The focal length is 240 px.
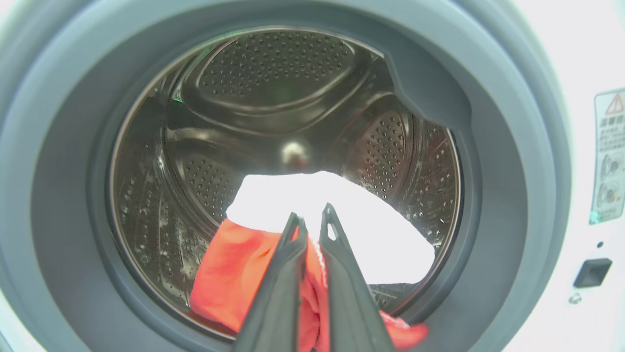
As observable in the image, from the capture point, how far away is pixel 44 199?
0.418 feet

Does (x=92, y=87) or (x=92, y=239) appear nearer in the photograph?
(x=92, y=87)

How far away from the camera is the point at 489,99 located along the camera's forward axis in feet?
0.369

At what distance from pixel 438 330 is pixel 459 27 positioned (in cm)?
21.5

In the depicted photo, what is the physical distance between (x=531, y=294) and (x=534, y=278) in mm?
11

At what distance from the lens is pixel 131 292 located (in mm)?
198

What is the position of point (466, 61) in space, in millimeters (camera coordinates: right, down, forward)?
(70, -49, 103)

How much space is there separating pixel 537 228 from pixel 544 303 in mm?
64

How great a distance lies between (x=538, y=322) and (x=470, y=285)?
4.5cm

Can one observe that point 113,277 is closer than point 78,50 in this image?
No

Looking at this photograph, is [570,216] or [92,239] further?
[92,239]

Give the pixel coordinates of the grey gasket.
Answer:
(498, 147)

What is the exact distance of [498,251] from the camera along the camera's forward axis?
0.500ft

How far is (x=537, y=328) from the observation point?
0.498 feet

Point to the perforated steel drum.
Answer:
(273, 73)

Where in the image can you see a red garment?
(229, 278)

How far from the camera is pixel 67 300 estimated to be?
14.6cm

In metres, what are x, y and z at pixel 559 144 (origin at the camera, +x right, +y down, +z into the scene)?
(0.117, -0.012, 0.106)

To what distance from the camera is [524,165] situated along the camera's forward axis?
0.378ft

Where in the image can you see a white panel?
[351, 214]

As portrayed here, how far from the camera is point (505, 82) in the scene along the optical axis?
0.101m
